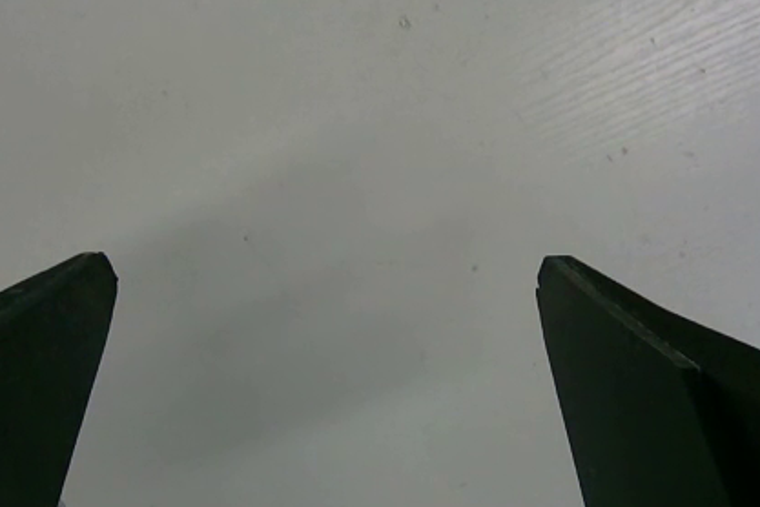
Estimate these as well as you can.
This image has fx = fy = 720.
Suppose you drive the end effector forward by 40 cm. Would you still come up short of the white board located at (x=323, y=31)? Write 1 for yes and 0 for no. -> 0
